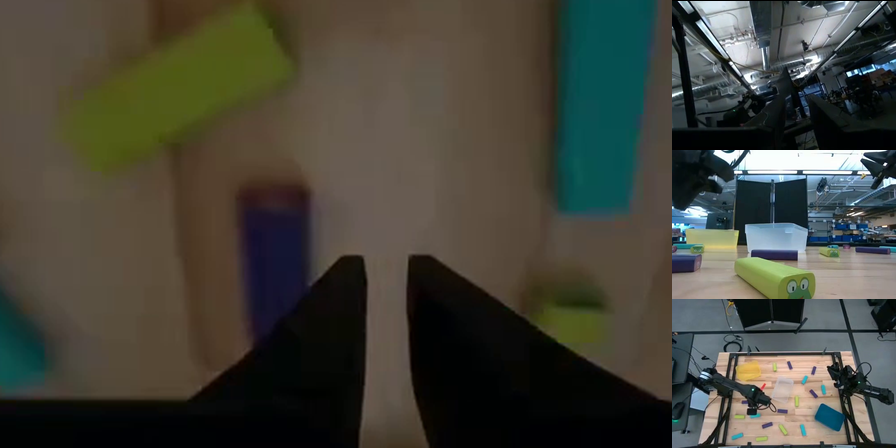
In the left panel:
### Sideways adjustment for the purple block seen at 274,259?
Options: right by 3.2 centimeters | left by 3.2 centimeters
left by 3.2 centimeters

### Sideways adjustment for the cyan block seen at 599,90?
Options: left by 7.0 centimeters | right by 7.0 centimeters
right by 7.0 centimeters

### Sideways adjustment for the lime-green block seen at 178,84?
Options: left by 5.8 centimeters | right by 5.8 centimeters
left by 5.8 centimeters

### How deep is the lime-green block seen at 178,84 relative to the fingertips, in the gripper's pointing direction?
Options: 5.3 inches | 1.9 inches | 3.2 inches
3.2 inches

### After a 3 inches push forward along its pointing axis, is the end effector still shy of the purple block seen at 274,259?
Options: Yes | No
Yes

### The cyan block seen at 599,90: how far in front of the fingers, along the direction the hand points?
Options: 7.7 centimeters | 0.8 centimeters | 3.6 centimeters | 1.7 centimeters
7.7 centimeters

